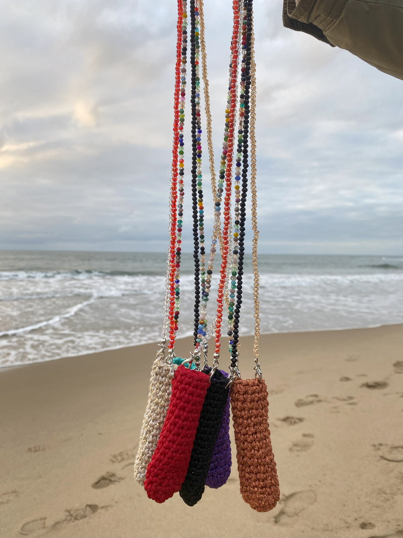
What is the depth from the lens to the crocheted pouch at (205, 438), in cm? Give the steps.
Opposite edges: (225, 373), (189, 506)
Physical size across the view ≈ 10.9 cm
Apparent size = sqrt((225 - 189)^2 + (506 - 373)^2) = 138 px
Focal length ≈ 400 px
Depth = focal length * physical size / apparent size = 400 * 10.9 / 138 = 31.6 cm
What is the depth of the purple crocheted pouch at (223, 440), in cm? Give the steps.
Opposite edges: (229, 395), (207, 485)
Physical size across the view ≈ 8.0 cm
Apparent size = sqrt((229 - 207)^2 + (485 - 395)^2) = 93 px
Depth = focal length * physical size / apparent size = 400 * 8.0 / 93 = 34.4 cm
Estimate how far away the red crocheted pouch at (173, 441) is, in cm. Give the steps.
Opposite edges: (195, 370), (157, 503)
Physical size across the view ≈ 10.7 cm
Apparent size = sqrt((195 - 157)^2 + (503 - 370)^2) = 138 px
Depth = focal length * physical size / apparent size = 400 * 10.7 / 138 = 31.0 cm
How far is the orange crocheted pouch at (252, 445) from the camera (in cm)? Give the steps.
Opposite edges: (247, 379), (262, 512)
Physical size across the view ≈ 10.5 cm
Apparent size = sqrt((262 - 247)^2 + (512 - 379)^2) = 134 px
Depth = focal length * physical size / apparent size = 400 * 10.5 / 134 = 31.3 cm
